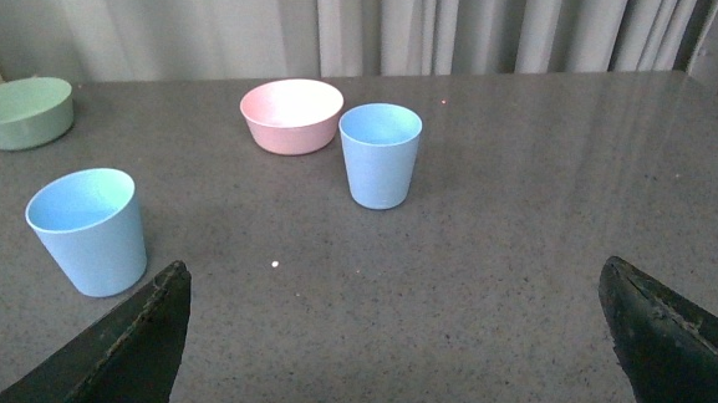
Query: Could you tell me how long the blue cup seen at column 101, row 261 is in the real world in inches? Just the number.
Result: 4.0
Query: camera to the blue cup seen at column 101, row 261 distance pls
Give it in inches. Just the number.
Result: 14.5
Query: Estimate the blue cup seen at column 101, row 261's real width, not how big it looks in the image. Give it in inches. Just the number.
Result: 2.8
